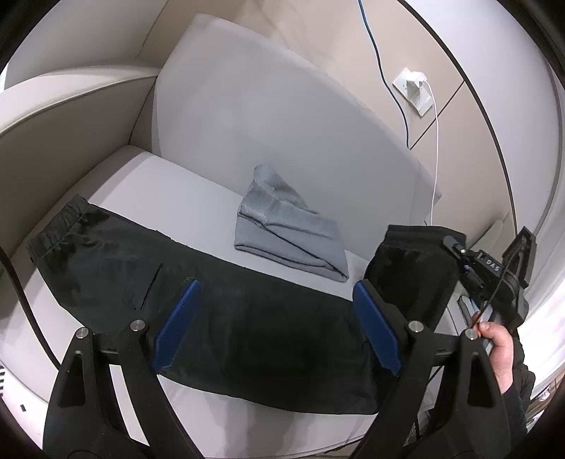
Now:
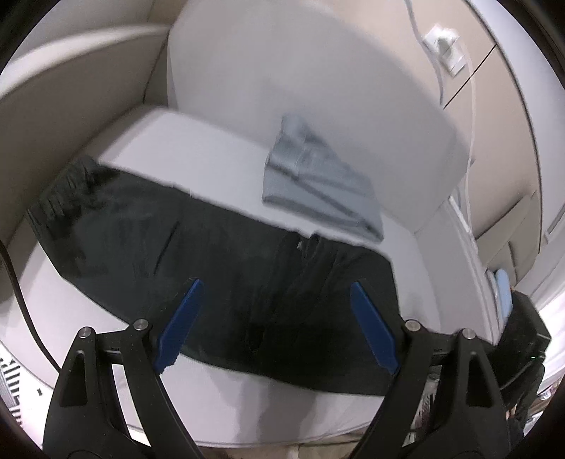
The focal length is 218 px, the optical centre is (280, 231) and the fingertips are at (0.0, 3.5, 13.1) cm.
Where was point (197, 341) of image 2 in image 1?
[182, 367]
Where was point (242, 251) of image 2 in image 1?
[217, 290]
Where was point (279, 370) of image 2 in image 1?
[261, 392]
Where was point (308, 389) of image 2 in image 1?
[287, 410]
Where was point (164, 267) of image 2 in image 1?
[150, 302]
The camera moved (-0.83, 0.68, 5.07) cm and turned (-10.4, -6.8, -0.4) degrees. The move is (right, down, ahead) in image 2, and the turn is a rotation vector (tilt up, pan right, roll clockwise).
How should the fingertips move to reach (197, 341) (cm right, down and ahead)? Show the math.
Match in image 1: (182, 367)
Lens distortion: too large to triangulate
Estimated depth ≈ 22.6 cm
Right of the camera ≈ -10.1 cm
Down from the camera ≈ 13.5 cm
Offset = (right, down, depth) - fingertips = (-10.1, 13.5, 22.6) - (0.0, 3.5, 13.1) = (-10.1, 10.0, 9.5) cm
Would closing now pinch that exact spot? no
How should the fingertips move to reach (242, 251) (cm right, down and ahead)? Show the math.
Match in image 1: (217, 290)
Lens distortion: small
With the camera's turn undone = (217, 290) rotated by (10.4, 6.8, 0.4) degrees = (246, 248)
Parallax in x = 246 - 242 = 4 px, too small to triangulate
Estimated depth ≈ 33.8 cm
Right of the camera ≈ -5.9 cm
Down from the camera ≈ 3.3 cm
Offset = (right, down, depth) - fingertips = (-5.9, 3.3, 33.8) - (0.0, 3.5, 13.1) = (-5.9, -0.2, 20.7) cm
Would closing now pinch that exact spot? no
